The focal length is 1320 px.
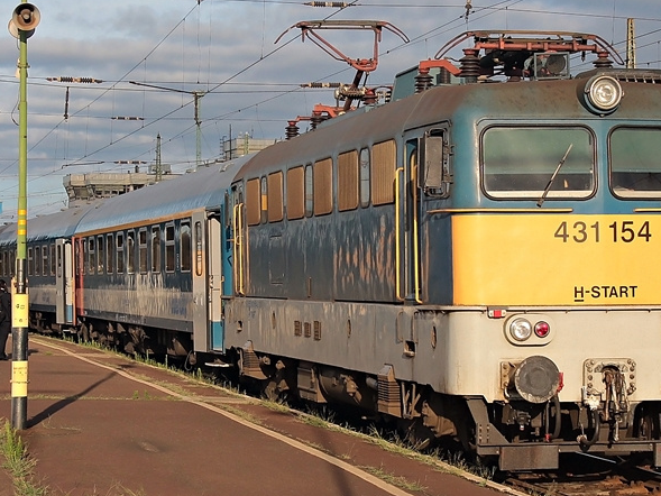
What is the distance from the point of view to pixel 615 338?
11.7m

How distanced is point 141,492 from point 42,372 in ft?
43.1

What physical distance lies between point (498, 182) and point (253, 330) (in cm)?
796

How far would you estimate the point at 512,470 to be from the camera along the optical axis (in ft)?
40.8

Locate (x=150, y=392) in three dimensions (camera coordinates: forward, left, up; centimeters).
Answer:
(1976, 266, -214)

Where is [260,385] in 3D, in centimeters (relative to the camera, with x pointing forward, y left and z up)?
(2115, 111, -219)

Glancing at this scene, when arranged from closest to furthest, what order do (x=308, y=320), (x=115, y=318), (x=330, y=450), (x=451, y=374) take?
(x=451, y=374), (x=330, y=450), (x=308, y=320), (x=115, y=318)

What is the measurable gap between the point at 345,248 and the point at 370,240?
93 cm

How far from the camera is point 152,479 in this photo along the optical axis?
1159cm

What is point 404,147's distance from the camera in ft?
42.3

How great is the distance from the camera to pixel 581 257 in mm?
11753

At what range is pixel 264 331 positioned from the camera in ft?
60.6

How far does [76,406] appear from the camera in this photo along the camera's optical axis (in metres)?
17.4

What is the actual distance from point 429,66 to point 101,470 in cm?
537

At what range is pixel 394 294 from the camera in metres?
13.1

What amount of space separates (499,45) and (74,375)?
1141 cm

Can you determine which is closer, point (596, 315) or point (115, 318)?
point (596, 315)

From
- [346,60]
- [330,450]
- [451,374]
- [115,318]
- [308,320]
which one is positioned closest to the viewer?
[451,374]

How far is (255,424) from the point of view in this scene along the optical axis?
51.3 ft

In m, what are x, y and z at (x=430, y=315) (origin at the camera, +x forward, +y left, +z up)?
(12.05, -0.91, -0.62)

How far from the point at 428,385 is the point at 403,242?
141 cm

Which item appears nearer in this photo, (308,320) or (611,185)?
(611,185)
